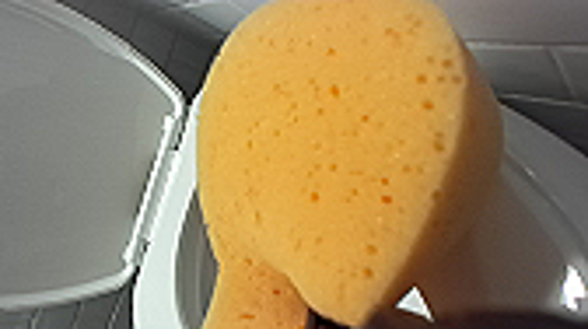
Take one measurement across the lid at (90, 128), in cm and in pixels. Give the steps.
Actual span ~ 33.7 cm
Edge pixels: (90, 292), (91, 26)
Span in the image = sqrt((91 - 90)**2 + (292 - 26)**2) = 266 px
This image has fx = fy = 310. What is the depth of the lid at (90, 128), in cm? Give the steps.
Distance = focal length * actual span / span in the image = 310 * 33.7 / 266 = 39.3 cm
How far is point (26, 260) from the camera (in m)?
0.375
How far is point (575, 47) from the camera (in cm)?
14.4
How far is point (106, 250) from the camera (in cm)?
41.1
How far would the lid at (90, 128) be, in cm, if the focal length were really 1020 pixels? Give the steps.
Distance = focal length * actual span / span in the image = 1020 * 33.7 / 266 = 129.2 cm
